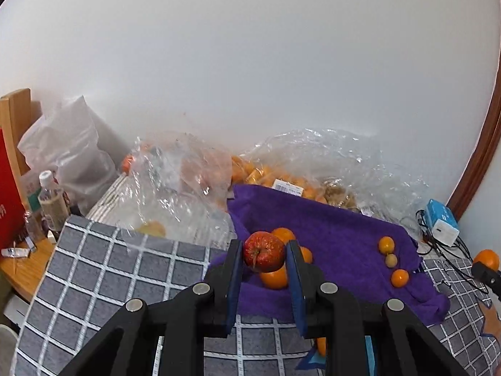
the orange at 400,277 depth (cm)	28.9
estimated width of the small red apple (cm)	2.1
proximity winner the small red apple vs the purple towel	small red apple
